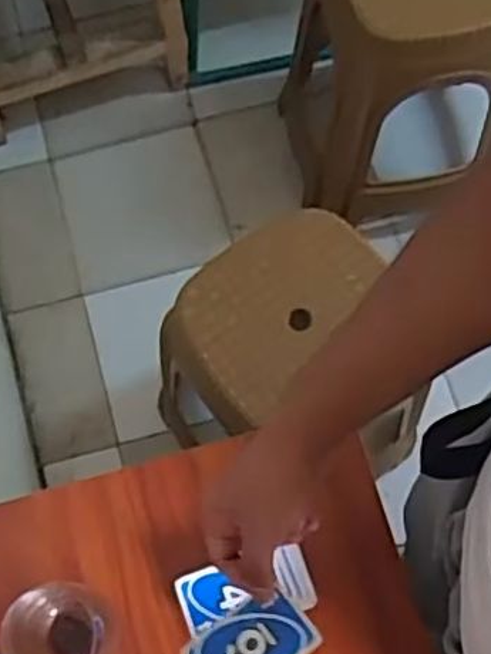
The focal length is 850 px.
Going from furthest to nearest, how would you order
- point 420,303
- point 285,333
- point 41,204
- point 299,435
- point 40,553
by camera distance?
point 41,204, point 285,333, point 40,553, point 299,435, point 420,303

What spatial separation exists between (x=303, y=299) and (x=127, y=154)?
719 mm

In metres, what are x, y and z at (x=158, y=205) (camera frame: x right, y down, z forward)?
(-0.168, -0.226, 1.659)

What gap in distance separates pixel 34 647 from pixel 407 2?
114.7 centimetres

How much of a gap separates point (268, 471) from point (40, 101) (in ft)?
4.258

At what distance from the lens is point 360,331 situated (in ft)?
1.642

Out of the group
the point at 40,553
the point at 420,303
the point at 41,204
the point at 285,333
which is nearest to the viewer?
the point at 420,303

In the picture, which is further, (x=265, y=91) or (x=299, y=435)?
(x=265, y=91)

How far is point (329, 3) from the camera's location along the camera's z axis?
141.4 centimetres

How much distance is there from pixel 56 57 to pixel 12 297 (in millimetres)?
436

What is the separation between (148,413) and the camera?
155.0cm

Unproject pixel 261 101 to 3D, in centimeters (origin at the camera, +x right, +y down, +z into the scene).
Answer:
(2.8, -43.5, 174.1)

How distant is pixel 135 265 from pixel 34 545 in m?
0.970

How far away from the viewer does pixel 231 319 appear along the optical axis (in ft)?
3.636

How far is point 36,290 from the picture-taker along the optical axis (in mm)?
1583

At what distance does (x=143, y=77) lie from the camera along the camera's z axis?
1.696 meters

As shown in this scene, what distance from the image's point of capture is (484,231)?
1.479 ft

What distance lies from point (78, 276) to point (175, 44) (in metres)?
0.462

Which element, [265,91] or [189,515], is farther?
[265,91]

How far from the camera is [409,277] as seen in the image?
478 millimetres

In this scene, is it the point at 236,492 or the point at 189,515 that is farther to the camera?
the point at 189,515

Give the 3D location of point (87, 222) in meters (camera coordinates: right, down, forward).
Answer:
(-0.301, -0.193, 1.635)

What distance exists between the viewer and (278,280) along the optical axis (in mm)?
1121
